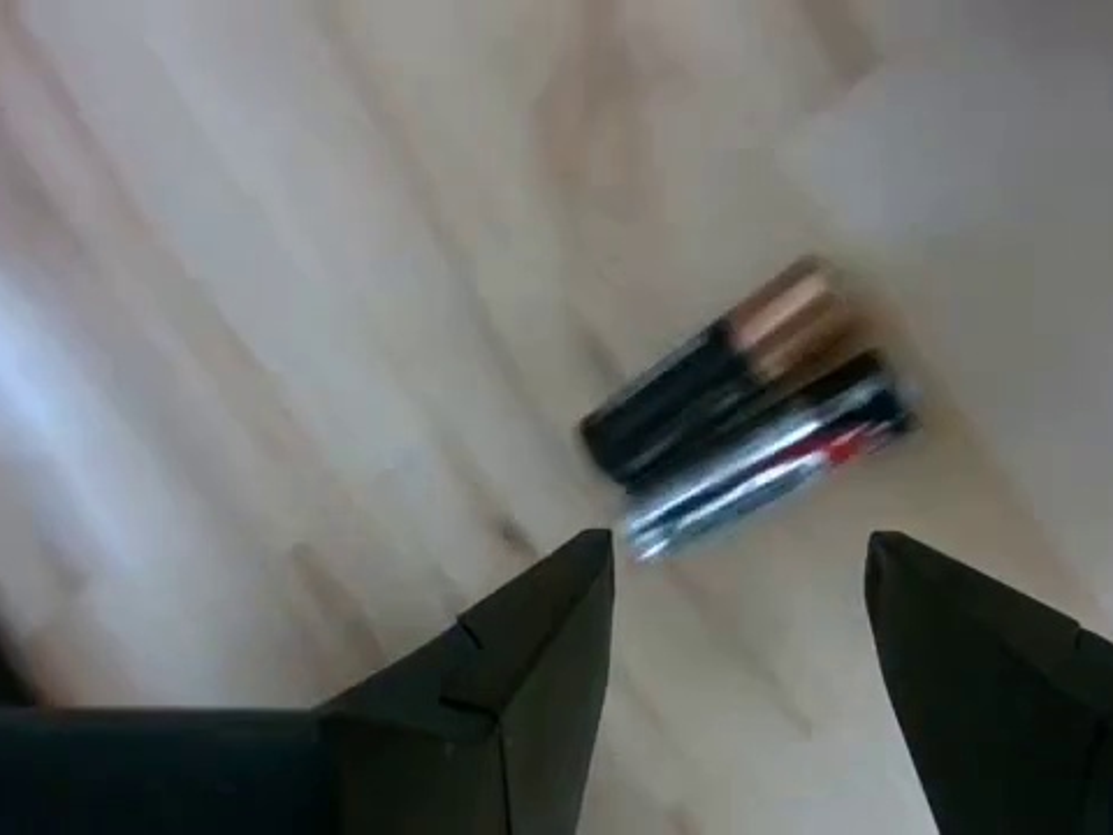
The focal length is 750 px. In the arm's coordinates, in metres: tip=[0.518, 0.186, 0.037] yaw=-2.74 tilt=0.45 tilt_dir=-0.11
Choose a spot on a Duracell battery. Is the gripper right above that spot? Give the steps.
Duracell battery: at (726, 369)
Going straight down, the gripper lands at: (774, 524)
Error right in the image: about -0.004 m
Error up in the image: about 0.027 m
Image right, in the arm's axes = (cos(yaw), sin(yaw)) = (cos(-2.74), sin(-2.74)) = (-0.920, -0.391)
Image up, in the arm's axes = (-sin(yaw), cos(yaw)) = (0.391, -0.920)
Move = error right * image right + error up * image up = -0.004 * (-0.920, -0.391) + 0.027 * (0.391, -0.920) = (0.014, -0.023) m
New position = tip + move = (0.518, 0.186) + (0.014, -0.023) = (0.532, 0.163) m
Distance to move = sqrt(0.014^2 + (-0.023)^2) = 0.027 m
Lined up (within 0.02 m)? 0.027 >= 0.02, so no
